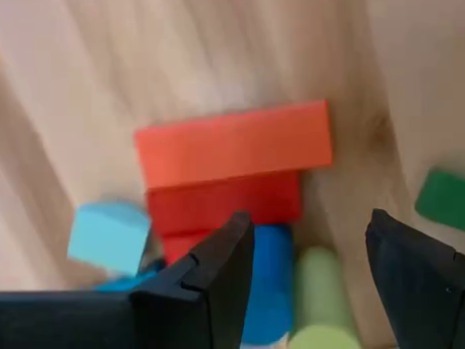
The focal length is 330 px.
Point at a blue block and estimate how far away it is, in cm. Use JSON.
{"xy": [111, 223], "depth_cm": 15.8}
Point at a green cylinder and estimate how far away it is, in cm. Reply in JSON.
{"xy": [323, 323], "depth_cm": 11.9}
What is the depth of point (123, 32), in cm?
15.2
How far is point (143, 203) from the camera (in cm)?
17.4
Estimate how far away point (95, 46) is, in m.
0.155
